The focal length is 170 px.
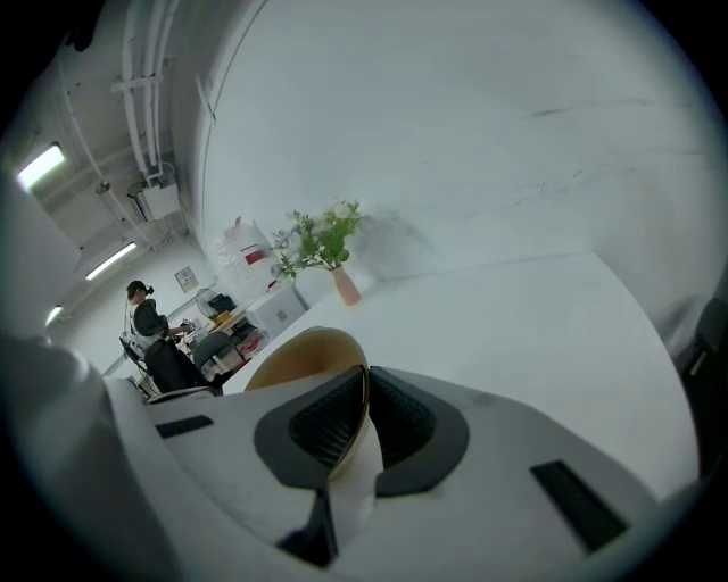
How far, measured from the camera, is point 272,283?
1040 mm

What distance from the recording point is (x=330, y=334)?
0.451 ft

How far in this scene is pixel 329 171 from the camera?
19.16 inches

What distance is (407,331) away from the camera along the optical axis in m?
0.329

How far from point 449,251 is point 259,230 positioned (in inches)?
42.71

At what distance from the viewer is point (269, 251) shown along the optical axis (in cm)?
102.4

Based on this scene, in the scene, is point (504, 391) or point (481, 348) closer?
point (504, 391)

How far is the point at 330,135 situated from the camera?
0.412 meters

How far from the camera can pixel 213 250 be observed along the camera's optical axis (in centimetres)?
85.4

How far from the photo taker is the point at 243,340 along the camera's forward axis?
3498 mm

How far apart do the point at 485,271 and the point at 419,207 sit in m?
0.231

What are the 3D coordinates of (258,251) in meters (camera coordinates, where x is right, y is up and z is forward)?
(-0.682, 0.217, 0.976)

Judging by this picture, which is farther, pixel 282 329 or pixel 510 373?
pixel 282 329

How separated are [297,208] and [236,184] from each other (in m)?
0.677

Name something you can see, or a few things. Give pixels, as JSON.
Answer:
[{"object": "person", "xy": [143, 313]}]

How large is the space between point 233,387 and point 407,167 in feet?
2.549

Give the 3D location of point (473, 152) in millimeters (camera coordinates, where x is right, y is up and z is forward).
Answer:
(226, 281, 272)
